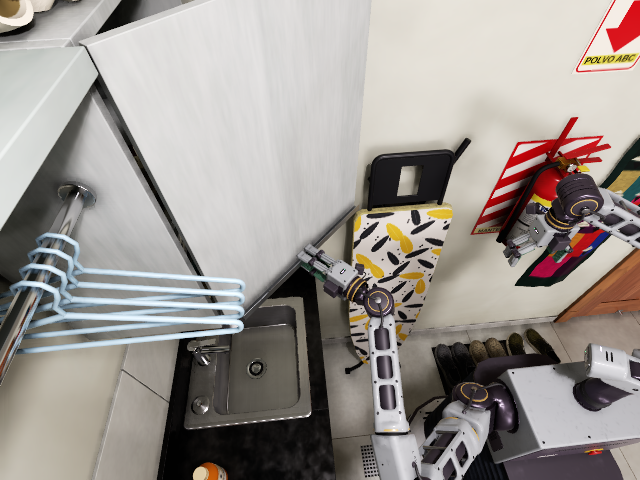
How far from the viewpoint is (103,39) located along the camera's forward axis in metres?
0.343

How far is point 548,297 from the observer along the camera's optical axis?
2.090m

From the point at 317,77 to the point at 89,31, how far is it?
14.10 inches

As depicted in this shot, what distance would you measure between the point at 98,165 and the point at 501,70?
993 millimetres

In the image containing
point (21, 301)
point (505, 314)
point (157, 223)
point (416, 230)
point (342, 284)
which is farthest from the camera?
point (505, 314)

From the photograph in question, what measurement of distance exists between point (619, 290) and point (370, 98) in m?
2.175

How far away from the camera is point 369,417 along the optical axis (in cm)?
201.8

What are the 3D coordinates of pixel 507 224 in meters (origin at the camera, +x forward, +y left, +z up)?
(1.330, -0.721, 0.060)

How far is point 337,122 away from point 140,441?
1022mm

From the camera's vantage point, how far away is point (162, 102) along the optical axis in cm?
42.2

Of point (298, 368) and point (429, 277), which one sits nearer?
point (298, 368)

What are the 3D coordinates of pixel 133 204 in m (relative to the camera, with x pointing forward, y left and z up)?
(0.495, 0.267, 0.051)

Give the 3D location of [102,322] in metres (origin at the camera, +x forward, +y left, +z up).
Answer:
(0.750, 0.472, -0.179)

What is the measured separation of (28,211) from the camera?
19.13 inches

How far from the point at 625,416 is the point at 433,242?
718 millimetres

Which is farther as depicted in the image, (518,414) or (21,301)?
(518,414)

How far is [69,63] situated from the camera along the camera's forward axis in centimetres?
30.7

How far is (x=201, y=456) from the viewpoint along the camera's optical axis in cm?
118.2

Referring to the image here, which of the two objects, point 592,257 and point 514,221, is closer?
point 514,221

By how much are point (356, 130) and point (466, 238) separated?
36.58 inches

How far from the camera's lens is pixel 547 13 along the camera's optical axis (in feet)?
2.753

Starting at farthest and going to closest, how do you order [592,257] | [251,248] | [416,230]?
[592,257] → [416,230] → [251,248]

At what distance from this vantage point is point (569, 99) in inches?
40.63
